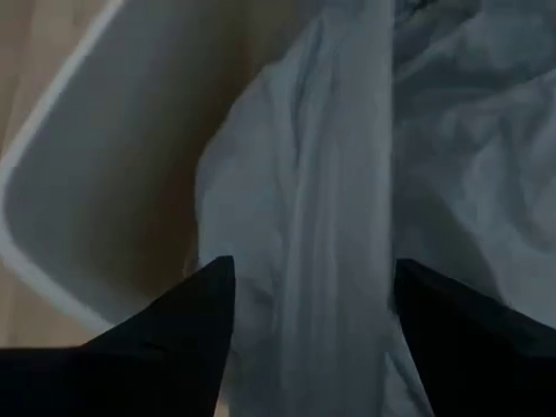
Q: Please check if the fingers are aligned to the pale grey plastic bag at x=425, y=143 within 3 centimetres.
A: no
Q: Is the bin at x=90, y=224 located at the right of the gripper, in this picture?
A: no
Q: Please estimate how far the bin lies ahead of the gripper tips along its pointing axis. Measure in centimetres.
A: 5.3 centimetres
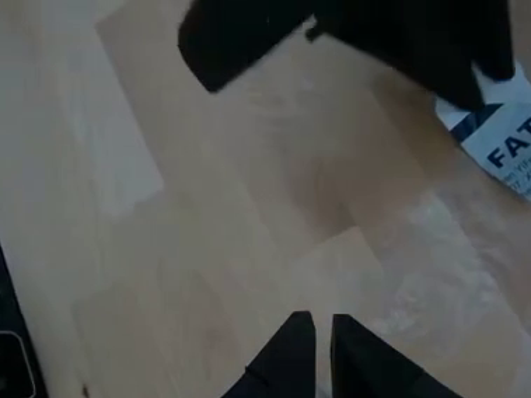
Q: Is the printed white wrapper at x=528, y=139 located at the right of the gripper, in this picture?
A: yes
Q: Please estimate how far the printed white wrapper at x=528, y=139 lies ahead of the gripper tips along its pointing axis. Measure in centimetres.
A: 12.5 centimetres
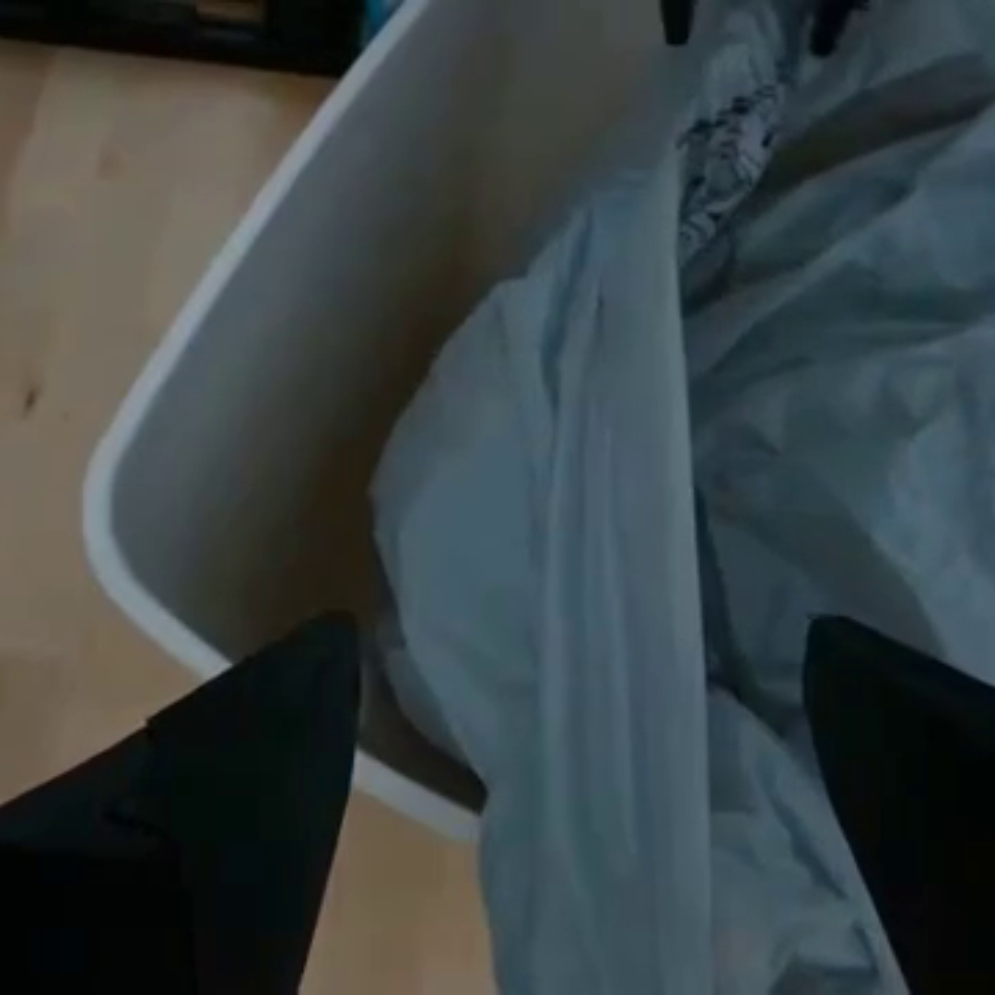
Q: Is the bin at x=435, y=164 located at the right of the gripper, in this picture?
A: no
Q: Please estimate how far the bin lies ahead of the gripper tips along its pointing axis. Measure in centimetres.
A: 16.8 centimetres
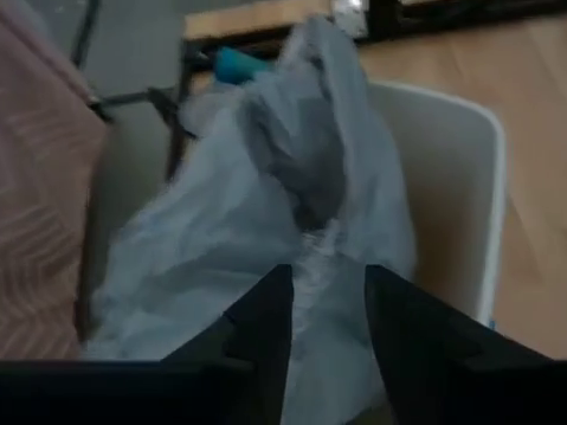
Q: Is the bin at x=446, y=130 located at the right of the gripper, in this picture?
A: yes
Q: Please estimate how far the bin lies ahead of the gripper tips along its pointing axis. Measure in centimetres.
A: 16.6 centimetres
